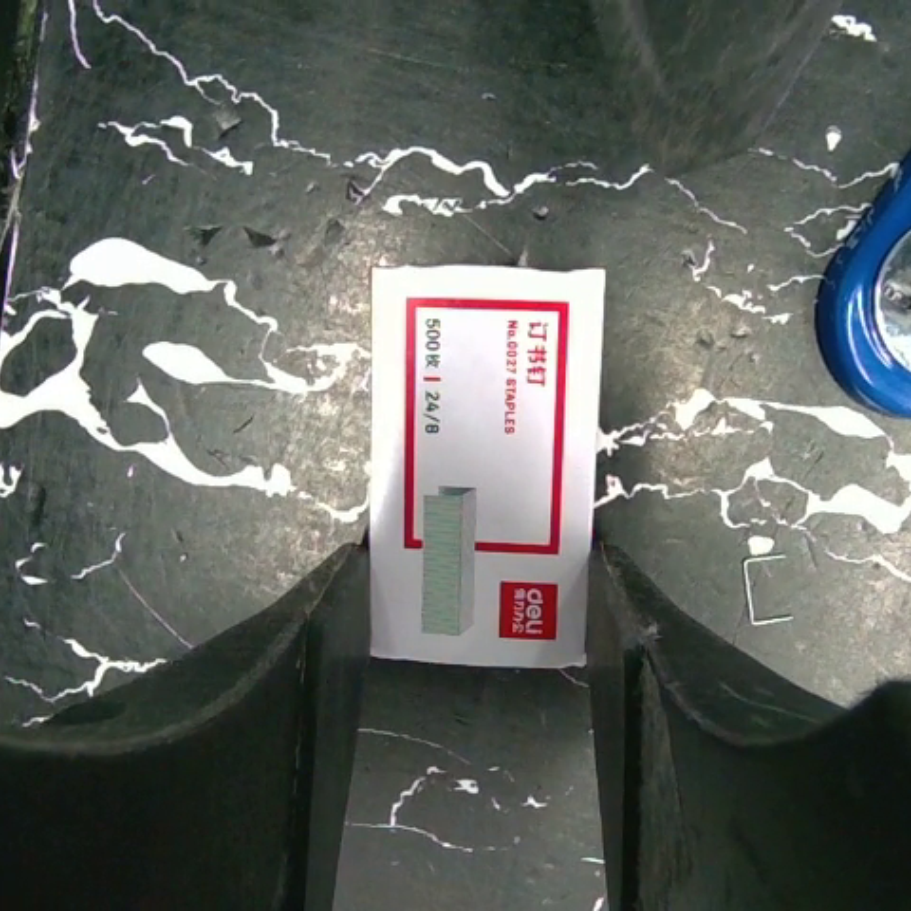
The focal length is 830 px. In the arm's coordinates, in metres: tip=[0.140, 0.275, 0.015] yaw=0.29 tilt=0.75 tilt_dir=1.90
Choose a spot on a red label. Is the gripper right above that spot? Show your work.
Red label: at (528, 598)
Going straight down, the gripper lands at: (478, 561)
Gap right in the image ≈ 0.009 m
Gap up in the image ≈ -0.005 m
Image right, in the arm's axes = (cos(yaw), sin(yaw)) = (cos(0.29), sin(0.29)) = (0.958, 0.286)
Image up, in the arm's axes = (-sin(yaw), cos(yaw)) = (-0.286, 0.958)
Move = gap right × image right + gap up × image up = 0.009 × (0.958, 0.286) + (-0.005) × (-0.286, 0.958) = (0.010, -0.002) m
Target = tip + move = (0.140, 0.275) + (0.010, -0.002) = (0.150, 0.273) m
Length of the move = √(0.010² + (-0.002)²) = 0.010 m
Lined up (within 0.02 m)? 0.010 < 0.02, so yes
